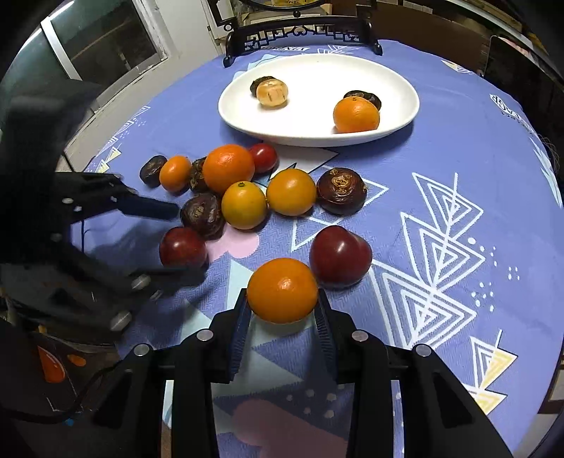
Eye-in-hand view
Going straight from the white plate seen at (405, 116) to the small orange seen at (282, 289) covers 21 cm.
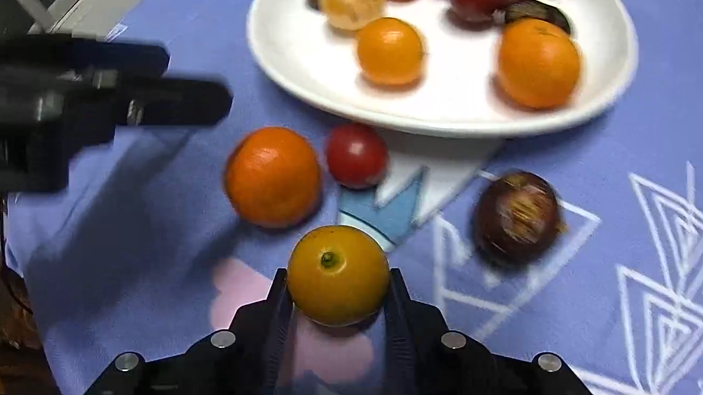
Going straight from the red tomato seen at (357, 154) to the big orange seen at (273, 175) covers 4 cm.
